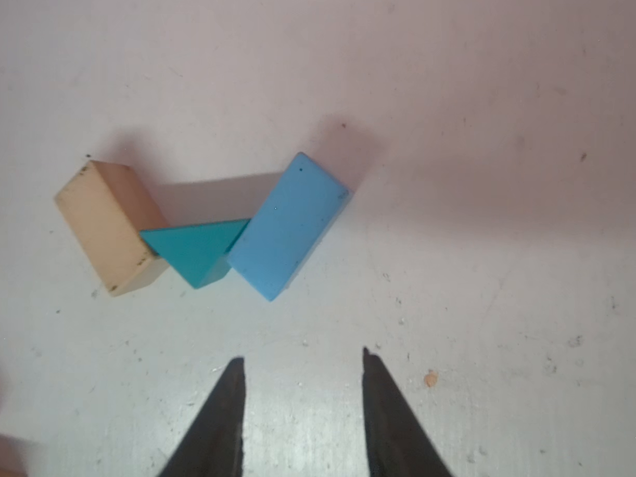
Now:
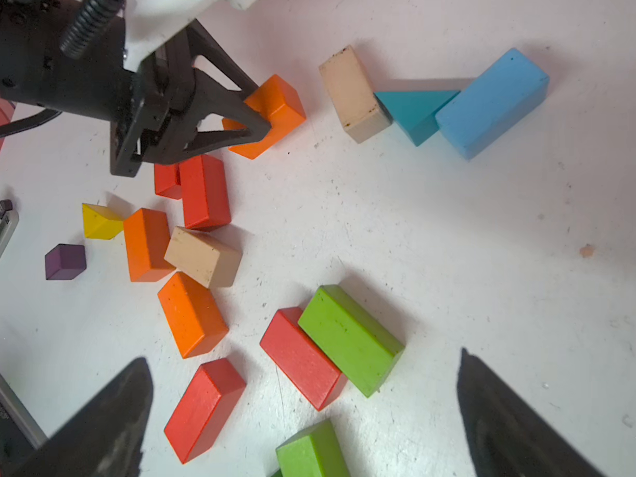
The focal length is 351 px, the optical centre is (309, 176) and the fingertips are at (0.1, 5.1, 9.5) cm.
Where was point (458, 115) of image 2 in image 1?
[253, 257]
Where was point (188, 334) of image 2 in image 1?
out of view
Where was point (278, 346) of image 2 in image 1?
out of view
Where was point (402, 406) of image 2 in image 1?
out of view
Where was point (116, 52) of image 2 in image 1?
out of view
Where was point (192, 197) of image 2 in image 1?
out of view
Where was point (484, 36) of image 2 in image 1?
[271, 113]
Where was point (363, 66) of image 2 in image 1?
[116, 194]
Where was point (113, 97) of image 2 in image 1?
out of view
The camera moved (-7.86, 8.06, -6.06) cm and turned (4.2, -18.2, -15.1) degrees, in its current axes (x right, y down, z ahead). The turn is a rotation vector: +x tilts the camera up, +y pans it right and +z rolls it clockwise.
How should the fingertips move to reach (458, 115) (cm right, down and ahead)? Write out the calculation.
Same point in image 1: (253, 257)
Lens distortion: small
With the camera's turn undone = (253, 257) rotated by (-4.2, 18.2, 15.1) degrees = (341, 281)
Parallax in y = 281 - 115 = 166 px
Pixels from centre = 281 - 176 = 105 px
Depth = (focal length * move down - pixels from centre * move ahead) / parallax = (351 * 8.06 - 105 * (-6.06)) / 166 = (2829.06 - (-636.3)) / 166 = 3465.36 / 166 = 20.9 cm
Right of the camera ~ 8.9 cm
Down from the camera ~ -3.4 cm
From the fingertips = (right, down, depth) - fingertips = (8.9, -3.4, 20.9) - (0.1, 5.1, 9.5) = (8.8, -8.5, 11.4) cm
Between the fingers? no
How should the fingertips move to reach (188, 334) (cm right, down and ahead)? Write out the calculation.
Same point in image 1: out of view, so can't triangulate
Estimated depth ~ 28.1 cm
Right of the camera ~ -9.7 cm
Down from the camera ~ 11.8 cm
From the fingertips = (right, down, depth) - fingertips = (-9.7, 11.8, 28.1) - (0.1, 5.1, 9.5) = (-9.8, 6.7, 18.6) cm
Between the fingers? no
